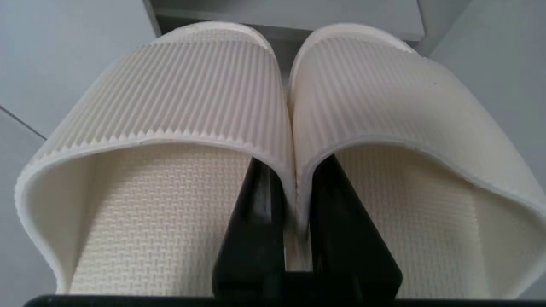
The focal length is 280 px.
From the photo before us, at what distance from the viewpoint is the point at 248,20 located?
0.298 meters

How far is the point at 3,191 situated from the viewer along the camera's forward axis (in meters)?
0.581

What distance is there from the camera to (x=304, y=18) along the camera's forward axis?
0.299m

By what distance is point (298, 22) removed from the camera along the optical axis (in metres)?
0.297

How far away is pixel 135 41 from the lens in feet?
0.836
